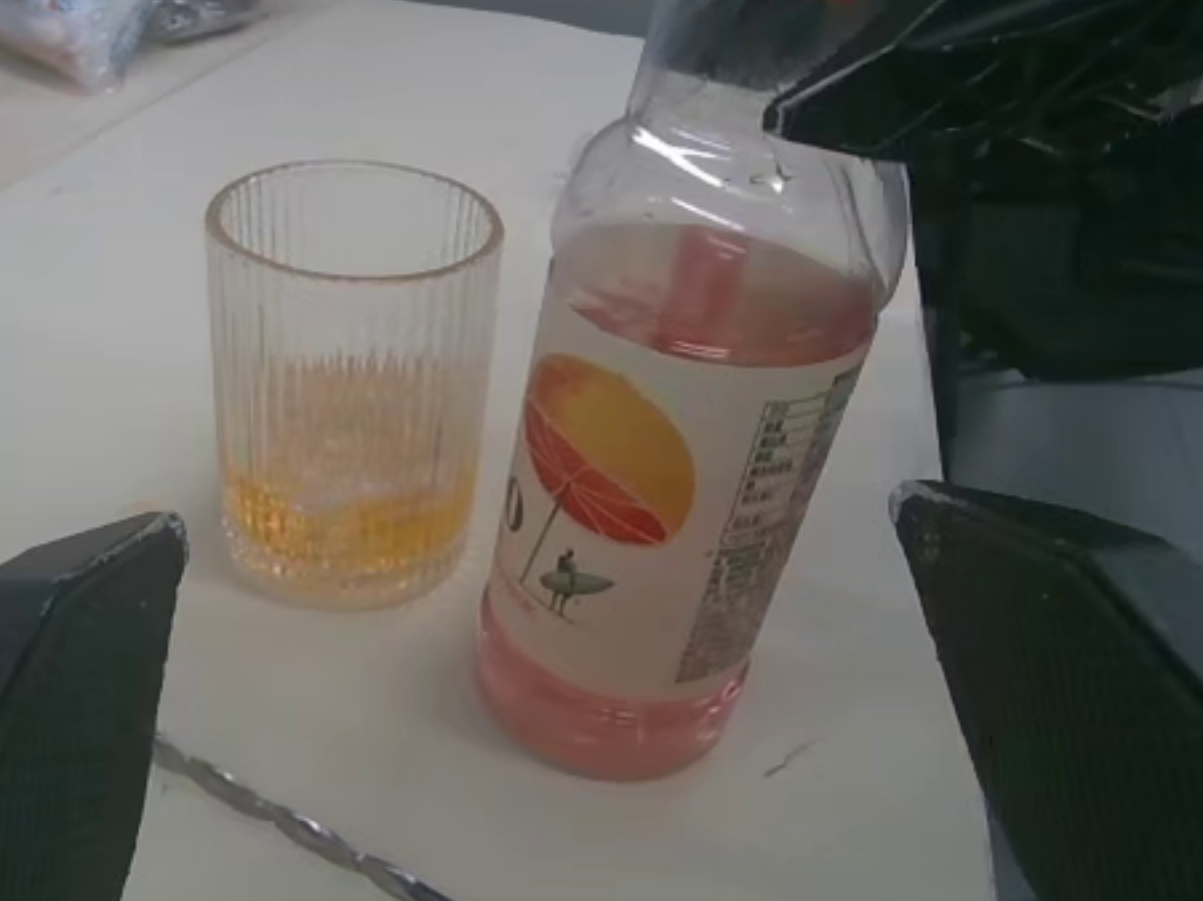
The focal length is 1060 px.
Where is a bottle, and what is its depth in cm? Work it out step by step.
Position in the image: (726, 257)
Edge pixels: (554, 224), (869, 341)
Size in pixels = √((869 - 554)² + (341 - 224)²) = 336 px
Actual size ≈ 5.7 cm
Distance from the camera = focal length · actual size / size in pixels = 1060 · 5.7 / 336 = 18.0 cm
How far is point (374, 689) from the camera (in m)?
0.249
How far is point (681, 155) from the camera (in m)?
0.173
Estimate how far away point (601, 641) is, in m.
0.212
